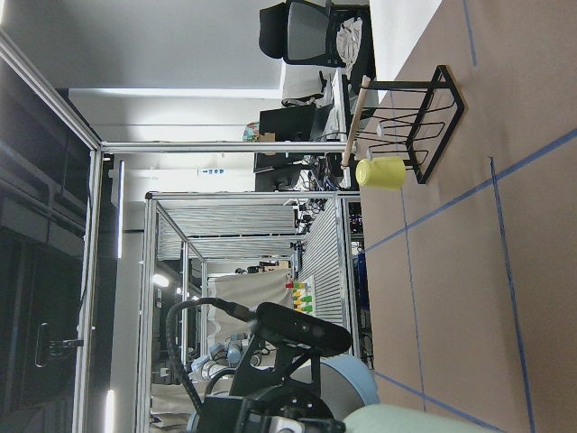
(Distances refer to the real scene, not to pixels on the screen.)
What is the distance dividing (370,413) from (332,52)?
342.0 centimetres

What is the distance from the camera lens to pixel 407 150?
1.02 meters

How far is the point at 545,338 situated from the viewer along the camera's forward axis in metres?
0.56

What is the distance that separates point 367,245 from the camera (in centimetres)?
142.9

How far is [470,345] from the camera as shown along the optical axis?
0.77m

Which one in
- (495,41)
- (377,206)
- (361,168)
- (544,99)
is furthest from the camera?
(377,206)

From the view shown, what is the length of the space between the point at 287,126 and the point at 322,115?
0.803 ft

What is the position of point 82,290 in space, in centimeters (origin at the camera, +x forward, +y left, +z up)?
(132.8, 66.0, -23.9)

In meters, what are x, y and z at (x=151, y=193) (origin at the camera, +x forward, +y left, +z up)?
(2.116, 0.703, 0.110)

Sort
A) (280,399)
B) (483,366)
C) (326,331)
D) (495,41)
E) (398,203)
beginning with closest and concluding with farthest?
(280,399) < (326,331) < (495,41) < (483,366) < (398,203)

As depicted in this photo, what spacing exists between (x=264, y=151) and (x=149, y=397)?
3.938 ft

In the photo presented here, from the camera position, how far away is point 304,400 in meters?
0.30

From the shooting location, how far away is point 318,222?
102.24 inches

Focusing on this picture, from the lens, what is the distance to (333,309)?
2262 mm

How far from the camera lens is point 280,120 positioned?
231.8 cm

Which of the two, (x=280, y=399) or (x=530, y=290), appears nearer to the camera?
(x=280, y=399)

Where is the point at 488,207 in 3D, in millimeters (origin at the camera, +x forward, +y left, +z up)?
(696, -332, 12)

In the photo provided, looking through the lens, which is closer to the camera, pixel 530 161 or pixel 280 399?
pixel 280 399

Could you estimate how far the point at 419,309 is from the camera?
1.00 meters

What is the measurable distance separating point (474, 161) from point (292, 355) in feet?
1.80

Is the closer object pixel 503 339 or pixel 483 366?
pixel 503 339

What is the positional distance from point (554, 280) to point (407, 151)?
1.718 ft
